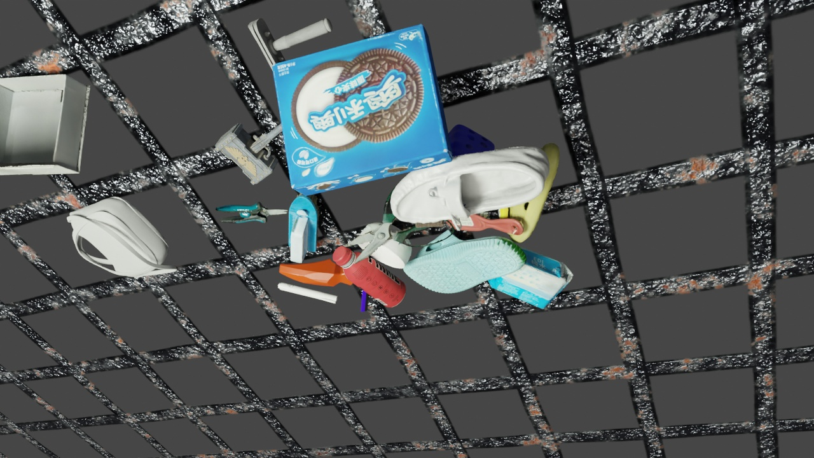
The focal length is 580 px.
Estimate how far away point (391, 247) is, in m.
1.076
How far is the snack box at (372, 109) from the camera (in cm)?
85.7
